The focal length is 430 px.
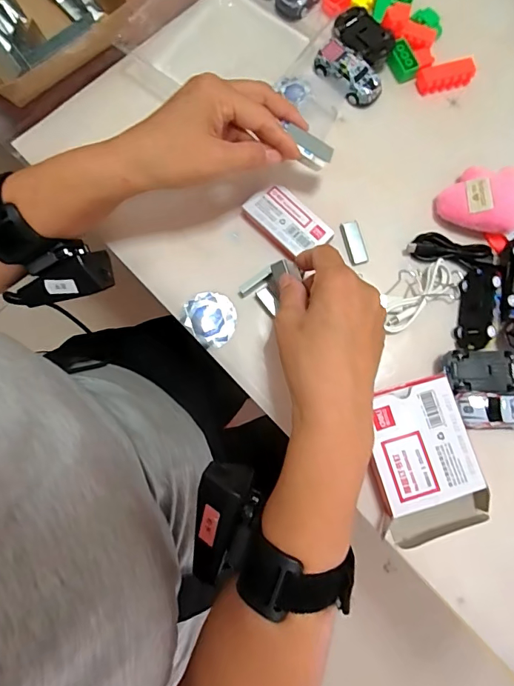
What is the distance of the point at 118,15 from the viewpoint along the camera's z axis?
331 mm

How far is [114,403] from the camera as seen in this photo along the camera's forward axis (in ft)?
1.338

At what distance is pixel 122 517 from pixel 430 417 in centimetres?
21.3

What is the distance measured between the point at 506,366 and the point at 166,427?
301mm

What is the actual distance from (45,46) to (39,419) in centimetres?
30.8

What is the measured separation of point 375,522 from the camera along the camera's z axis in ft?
1.056

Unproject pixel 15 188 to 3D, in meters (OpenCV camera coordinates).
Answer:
(-0.157, -0.103, 0.280)

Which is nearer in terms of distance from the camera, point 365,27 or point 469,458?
point 469,458

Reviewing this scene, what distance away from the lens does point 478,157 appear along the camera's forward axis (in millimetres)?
353

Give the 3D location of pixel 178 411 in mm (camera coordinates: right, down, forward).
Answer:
(-79, 68, 455)

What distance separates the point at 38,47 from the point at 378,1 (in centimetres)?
29.7

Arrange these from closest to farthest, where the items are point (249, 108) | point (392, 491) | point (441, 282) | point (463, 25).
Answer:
1. point (249, 108)
2. point (392, 491)
3. point (441, 282)
4. point (463, 25)

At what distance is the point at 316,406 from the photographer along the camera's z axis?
23.4 centimetres

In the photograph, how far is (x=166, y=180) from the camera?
0.275 meters

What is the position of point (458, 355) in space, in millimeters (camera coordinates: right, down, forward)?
(154, 8, 320)

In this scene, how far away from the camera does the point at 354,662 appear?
1.343 metres

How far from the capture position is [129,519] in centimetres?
26.0

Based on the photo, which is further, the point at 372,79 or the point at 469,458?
the point at 372,79

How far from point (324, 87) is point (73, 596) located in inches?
15.62

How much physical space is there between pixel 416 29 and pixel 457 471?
1.218ft

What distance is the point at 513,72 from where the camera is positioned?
36.8 centimetres

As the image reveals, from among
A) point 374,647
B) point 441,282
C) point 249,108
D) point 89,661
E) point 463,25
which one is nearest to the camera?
point 89,661

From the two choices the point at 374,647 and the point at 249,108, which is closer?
the point at 249,108
